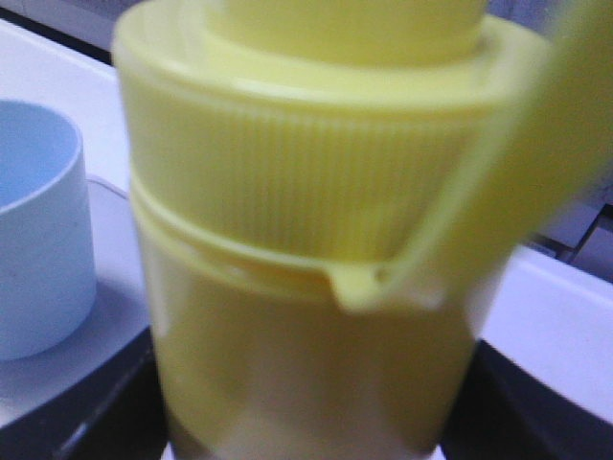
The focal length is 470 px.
Measured point to point, the bottle @ (306, 241) and the point at (584, 272) are 12.9 in apart.
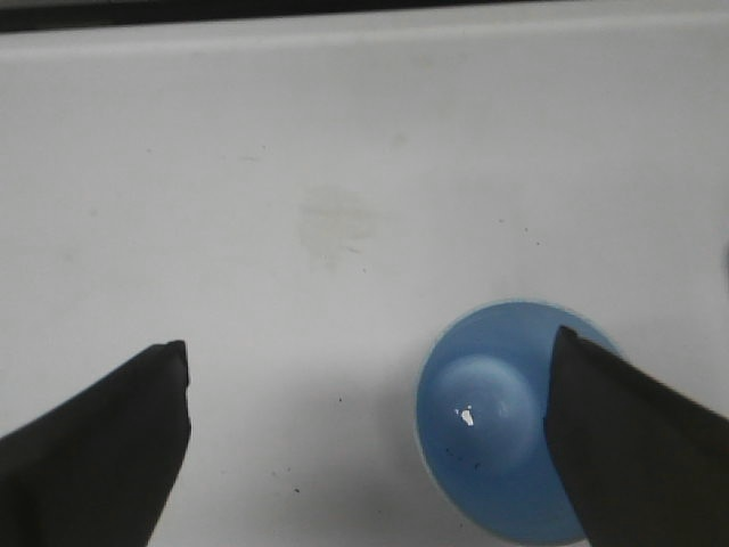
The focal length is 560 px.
Measured point to point, the point at (611, 440) and the cup @ (501, 423) are 6.8 in apart.
